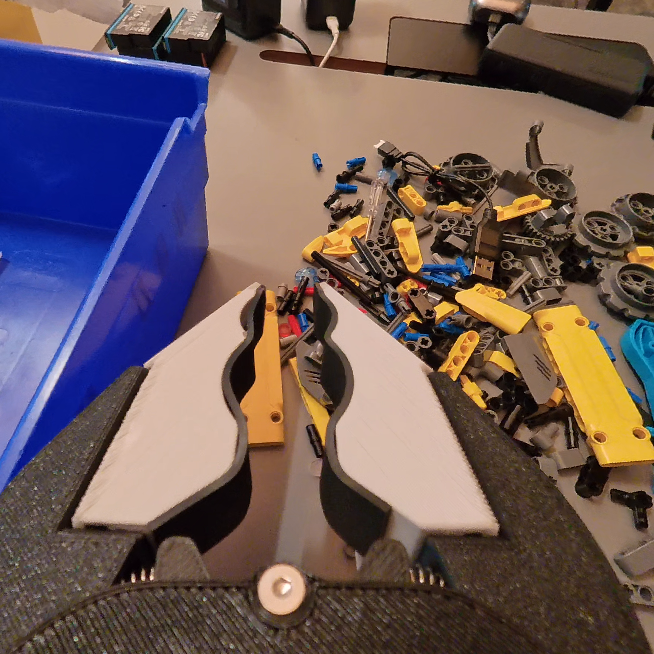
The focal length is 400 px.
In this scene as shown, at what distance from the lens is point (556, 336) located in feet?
0.774

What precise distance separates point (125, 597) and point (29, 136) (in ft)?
0.806

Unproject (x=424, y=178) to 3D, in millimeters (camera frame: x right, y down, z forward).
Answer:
(70, -110, 309)

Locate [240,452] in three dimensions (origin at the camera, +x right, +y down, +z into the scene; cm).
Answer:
(-1.7, 2.3, 7.3)

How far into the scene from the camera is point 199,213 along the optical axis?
0.689ft

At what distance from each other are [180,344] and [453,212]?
0.760ft

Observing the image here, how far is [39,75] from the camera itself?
0.582 ft

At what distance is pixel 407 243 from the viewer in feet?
0.843

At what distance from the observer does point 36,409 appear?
0.303 feet

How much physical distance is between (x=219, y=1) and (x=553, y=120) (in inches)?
12.59

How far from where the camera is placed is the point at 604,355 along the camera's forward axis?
0.225 m

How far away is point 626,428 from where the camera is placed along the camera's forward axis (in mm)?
203

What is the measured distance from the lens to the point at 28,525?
5.8cm

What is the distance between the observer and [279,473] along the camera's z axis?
189mm

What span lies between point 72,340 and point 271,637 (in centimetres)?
9.0

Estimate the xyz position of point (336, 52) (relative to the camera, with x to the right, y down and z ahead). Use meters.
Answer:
(0.006, -0.259, 0.390)
